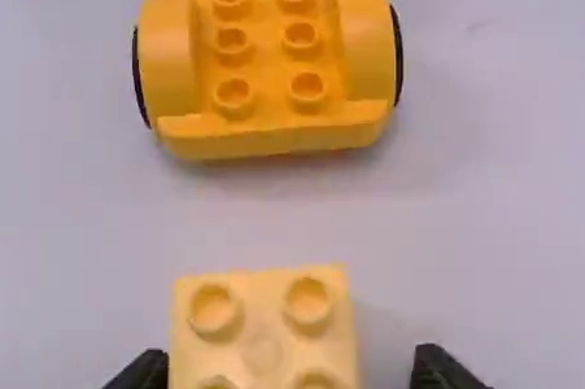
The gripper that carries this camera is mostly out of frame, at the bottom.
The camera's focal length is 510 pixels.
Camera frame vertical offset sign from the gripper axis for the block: up
